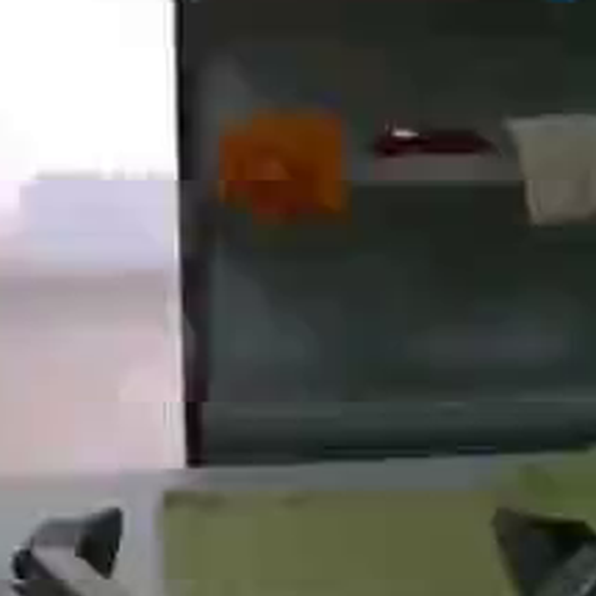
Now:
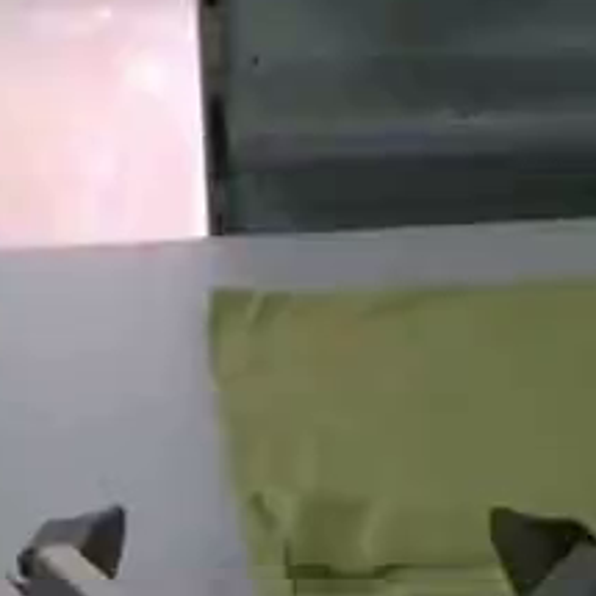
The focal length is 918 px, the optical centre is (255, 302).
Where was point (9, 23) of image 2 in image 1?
[23, 329]
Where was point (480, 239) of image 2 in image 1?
[369, 468]
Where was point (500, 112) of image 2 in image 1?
[426, 400]
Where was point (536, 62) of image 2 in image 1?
[463, 363]
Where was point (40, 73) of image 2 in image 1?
[46, 371]
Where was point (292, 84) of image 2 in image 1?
[258, 379]
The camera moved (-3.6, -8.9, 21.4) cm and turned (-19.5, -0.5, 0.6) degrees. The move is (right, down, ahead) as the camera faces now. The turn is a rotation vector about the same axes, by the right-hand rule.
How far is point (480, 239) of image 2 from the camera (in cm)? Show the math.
Same point in image 1: (369, 468)
Lens distortion: small
Corrected for the turn = (369, 468) rotated by (19.5, 0.5, -0.6) degrees = (377, 151)
Shift in x = 377 - 480 = -103 px
Pixels from centre = 377 - 255 = 122 px
Depth = (focal length * move right - pixels from centre * move ahead) / shift = (918 * (-3.6) - 122 * 21.4) / (-103) = (-3304.8 - 2610.8) / (-103) = -5915.6 / (-103) = 57.4 cm
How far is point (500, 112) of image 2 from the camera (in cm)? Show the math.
Same point in image 1: (426, 400)
Lens distortion: small
Corrected for the turn = (426, 400) rotated by (19.5, 0.5, -0.6) degrees = (438, 81)
Shift in x = 438 - 500 = -62 px
Pixels from centre = 438 - 255 = 183 px
Depth = (focal length * move right - pixels from centre * move ahead) / shift = (918 * (-3.6) - 183 * 21.4) / (-62) = (-3304.8 - 3916.2) / (-62) = -7221 / (-62) = 116.5 cm
